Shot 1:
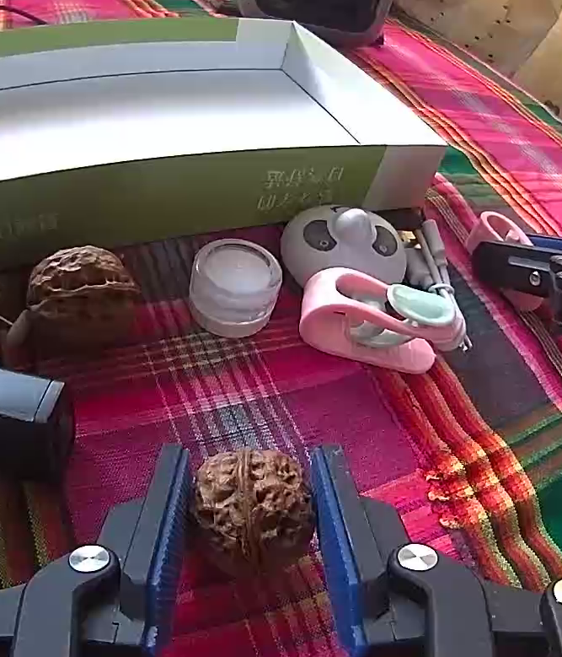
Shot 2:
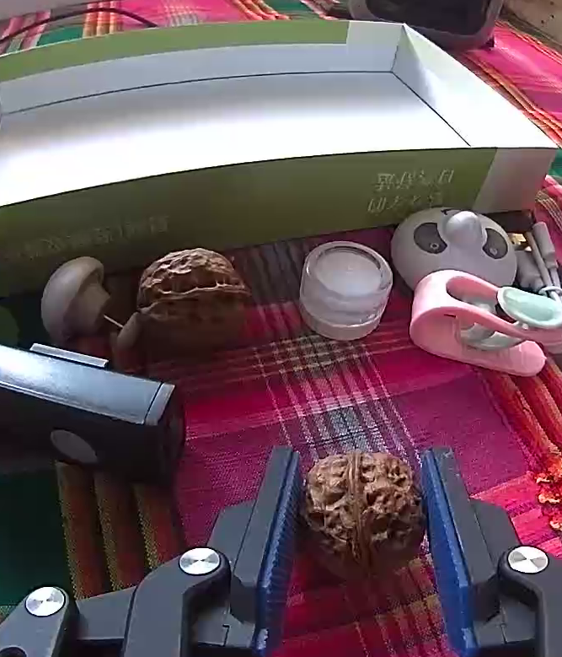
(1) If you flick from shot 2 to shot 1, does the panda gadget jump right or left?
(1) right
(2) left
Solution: (2)
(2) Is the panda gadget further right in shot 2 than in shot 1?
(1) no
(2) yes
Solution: (2)
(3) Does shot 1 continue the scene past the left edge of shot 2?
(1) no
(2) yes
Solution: (1)
